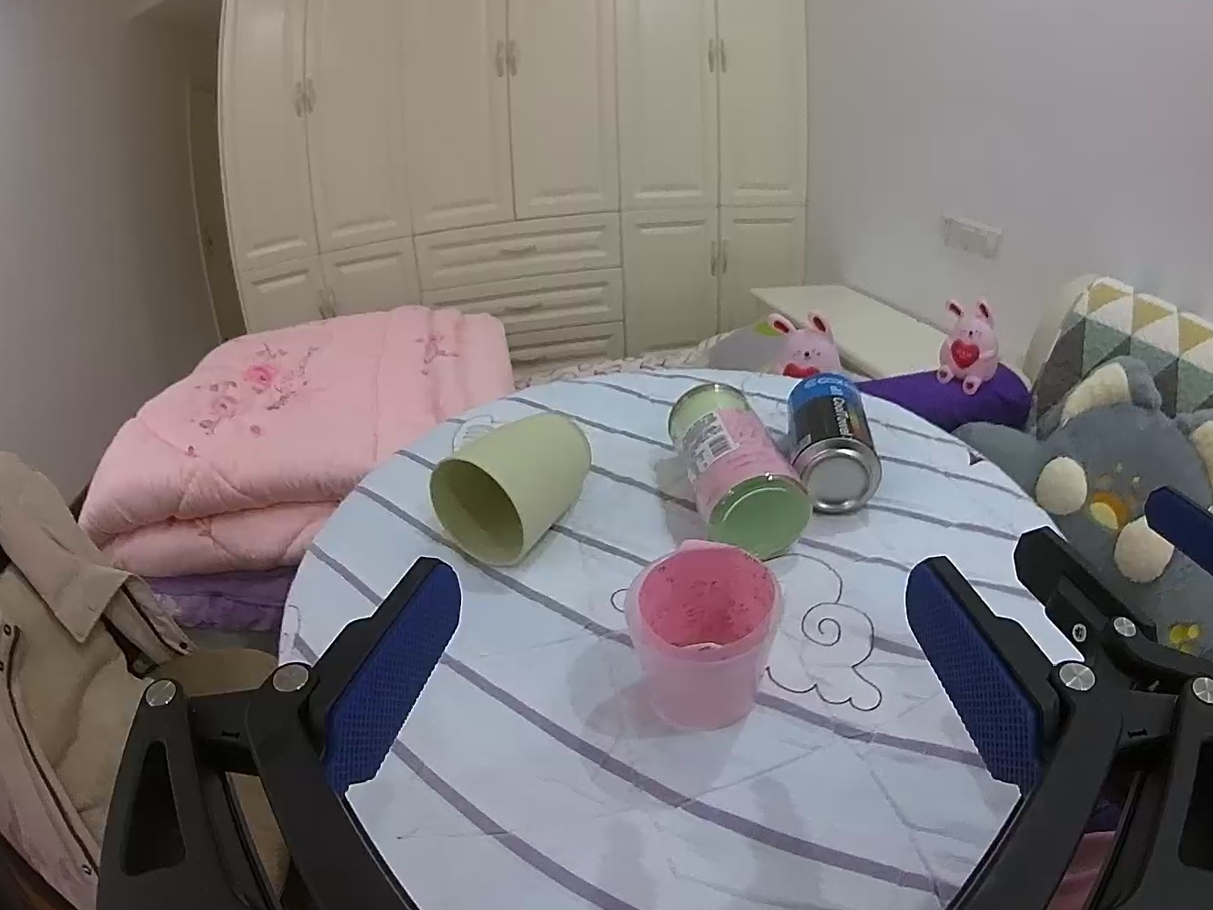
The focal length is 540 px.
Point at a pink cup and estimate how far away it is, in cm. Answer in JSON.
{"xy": [703, 631], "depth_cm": 26.0}
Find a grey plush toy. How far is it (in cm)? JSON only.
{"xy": [1138, 505], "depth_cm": 54.8}
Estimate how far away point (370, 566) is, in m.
0.311
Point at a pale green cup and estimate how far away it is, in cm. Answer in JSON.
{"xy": [513, 489], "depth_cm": 30.0}
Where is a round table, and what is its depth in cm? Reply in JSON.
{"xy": [604, 795], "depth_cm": 18.6}
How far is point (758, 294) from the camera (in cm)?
184.2
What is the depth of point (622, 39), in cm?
165.7
